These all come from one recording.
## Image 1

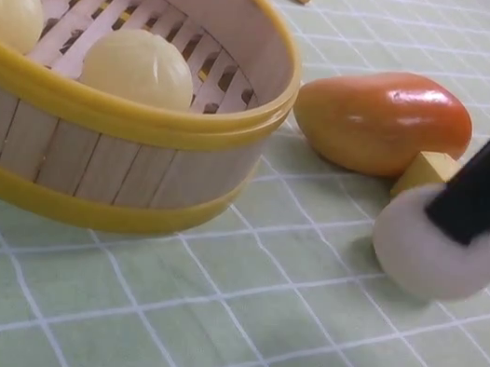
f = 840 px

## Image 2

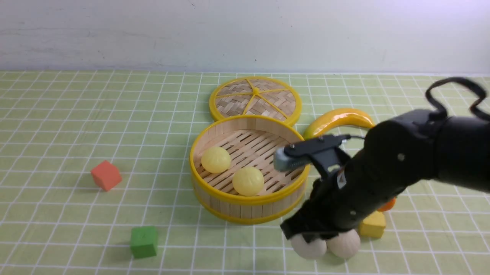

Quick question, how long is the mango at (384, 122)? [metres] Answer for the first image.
0.107
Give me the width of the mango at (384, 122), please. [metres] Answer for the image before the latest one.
0.063
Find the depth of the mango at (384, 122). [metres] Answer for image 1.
0.508
